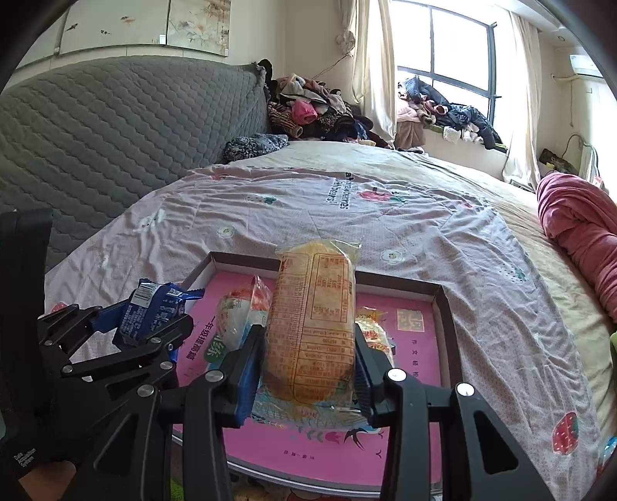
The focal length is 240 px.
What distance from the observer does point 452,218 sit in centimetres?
43.4

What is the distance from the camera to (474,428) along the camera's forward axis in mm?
43

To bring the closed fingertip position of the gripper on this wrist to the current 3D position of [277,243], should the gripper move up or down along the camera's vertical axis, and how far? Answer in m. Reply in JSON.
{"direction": "up", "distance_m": 0.073}

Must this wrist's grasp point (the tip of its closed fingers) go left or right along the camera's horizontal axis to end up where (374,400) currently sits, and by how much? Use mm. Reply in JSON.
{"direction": "right", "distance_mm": 21}

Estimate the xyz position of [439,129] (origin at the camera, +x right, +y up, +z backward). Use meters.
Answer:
(1.346, 1.407, -1.828)

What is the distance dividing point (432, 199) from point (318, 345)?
23.03 inches

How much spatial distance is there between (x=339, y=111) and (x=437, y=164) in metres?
0.881

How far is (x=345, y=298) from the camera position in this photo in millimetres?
107

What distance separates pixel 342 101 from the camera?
1.518 meters

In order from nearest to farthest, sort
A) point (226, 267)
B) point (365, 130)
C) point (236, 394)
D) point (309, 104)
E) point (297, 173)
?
point (236, 394) → point (226, 267) → point (297, 173) → point (309, 104) → point (365, 130)

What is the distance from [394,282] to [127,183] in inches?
29.34

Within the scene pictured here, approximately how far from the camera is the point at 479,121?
1615 millimetres

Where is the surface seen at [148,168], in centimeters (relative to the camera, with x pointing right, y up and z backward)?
(-51.6, 32.4, -59.3)

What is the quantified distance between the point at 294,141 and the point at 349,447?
148.4 centimetres

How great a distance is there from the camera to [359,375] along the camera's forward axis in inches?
3.30

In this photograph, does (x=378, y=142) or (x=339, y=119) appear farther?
(x=378, y=142)

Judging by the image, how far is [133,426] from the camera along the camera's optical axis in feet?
0.150

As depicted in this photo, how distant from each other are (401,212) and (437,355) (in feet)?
1.039

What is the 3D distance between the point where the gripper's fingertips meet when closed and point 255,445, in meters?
0.111

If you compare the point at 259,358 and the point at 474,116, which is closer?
the point at 259,358

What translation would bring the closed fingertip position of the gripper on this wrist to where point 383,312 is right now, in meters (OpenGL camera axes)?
(0.084, -0.013, -0.121)

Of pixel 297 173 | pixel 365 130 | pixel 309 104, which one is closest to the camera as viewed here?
pixel 297 173

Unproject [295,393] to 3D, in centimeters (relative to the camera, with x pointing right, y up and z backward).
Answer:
(-0.5, -5.1, -8.6)

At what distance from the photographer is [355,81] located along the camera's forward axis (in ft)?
5.677

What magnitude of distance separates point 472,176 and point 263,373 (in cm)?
124.4

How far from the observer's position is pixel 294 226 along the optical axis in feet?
1.272

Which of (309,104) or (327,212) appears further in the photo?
(309,104)
